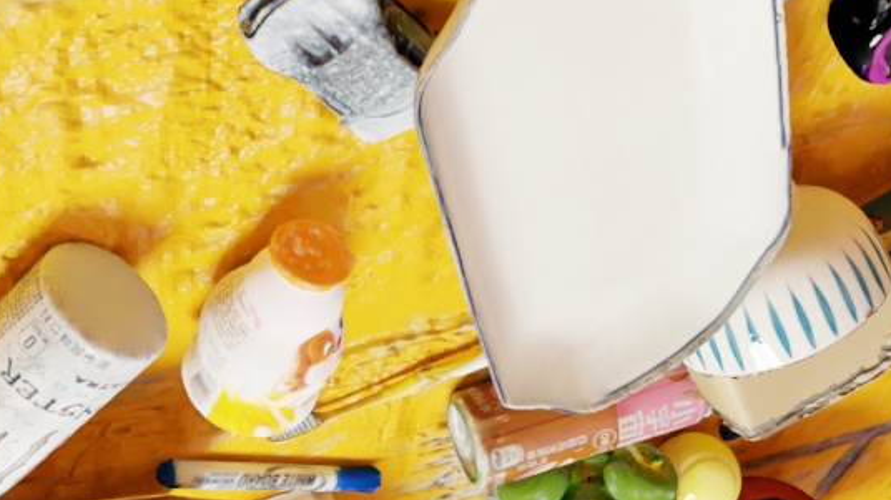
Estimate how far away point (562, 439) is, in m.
0.84
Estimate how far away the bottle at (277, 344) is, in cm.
65.8
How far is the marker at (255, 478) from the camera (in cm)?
84.2
